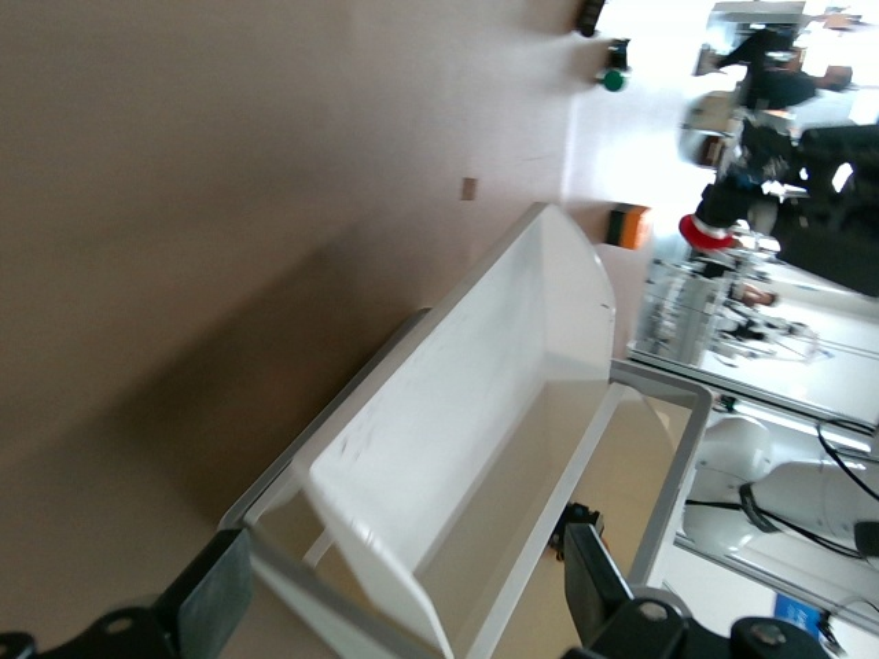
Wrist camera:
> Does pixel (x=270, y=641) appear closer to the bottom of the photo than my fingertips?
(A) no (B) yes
(B)
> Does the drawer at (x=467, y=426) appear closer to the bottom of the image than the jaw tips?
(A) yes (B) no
(B)
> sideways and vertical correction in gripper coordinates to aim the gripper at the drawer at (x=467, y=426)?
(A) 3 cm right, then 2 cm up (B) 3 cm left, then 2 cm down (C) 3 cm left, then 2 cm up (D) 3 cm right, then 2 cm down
(D)
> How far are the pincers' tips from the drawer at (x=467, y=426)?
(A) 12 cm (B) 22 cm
(B)
